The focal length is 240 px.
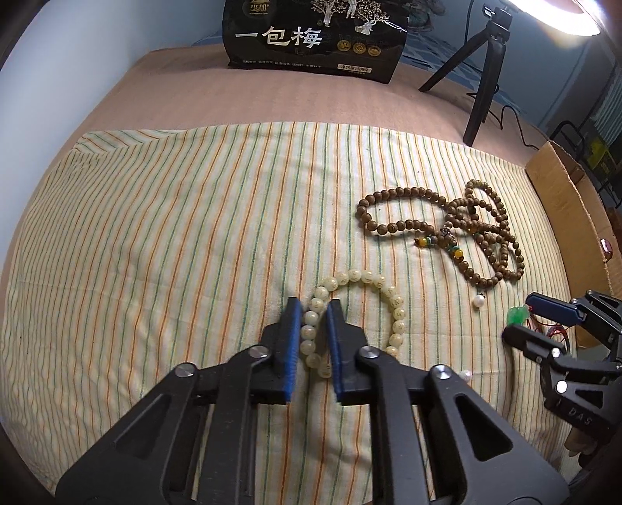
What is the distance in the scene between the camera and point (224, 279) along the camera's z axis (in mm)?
125

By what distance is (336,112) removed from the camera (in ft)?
0.692

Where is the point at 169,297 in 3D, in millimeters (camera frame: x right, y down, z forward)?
(-79, 29, 115)

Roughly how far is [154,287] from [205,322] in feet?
0.126

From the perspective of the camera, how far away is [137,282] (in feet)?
0.379

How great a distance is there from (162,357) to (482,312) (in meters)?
0.199

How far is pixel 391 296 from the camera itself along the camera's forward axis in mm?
128

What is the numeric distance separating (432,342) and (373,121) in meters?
0.203

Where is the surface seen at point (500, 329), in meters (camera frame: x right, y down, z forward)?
(0.134, 0.059, 0.123)

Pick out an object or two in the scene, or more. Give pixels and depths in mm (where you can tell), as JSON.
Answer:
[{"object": "cream bead bracelet", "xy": [397, 307]}, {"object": "striped cloth", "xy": [174, 233], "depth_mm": 132}]

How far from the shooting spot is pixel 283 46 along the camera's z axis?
227mm

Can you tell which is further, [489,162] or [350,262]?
[489,162]

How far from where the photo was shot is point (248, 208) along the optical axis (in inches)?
5.75

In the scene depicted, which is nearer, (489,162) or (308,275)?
(308,275)

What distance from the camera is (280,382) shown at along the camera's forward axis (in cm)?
6.4

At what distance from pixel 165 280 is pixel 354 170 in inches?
5.83

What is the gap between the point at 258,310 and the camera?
0.391 feet

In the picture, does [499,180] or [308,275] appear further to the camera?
[499,180]
